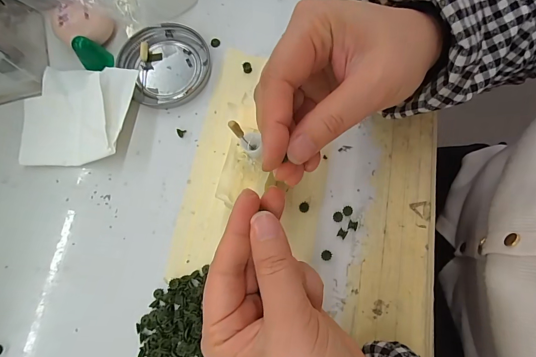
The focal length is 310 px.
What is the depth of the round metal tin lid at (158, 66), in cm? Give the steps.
Opposite edges: (115, 64), (211, 64)
Real size ~ 8.4 cm
Size in the image = 211 - 115 = 96 px
Depth = focal length * real size / size in the image = 310 * 8.4 / 96 = 27.1 cm
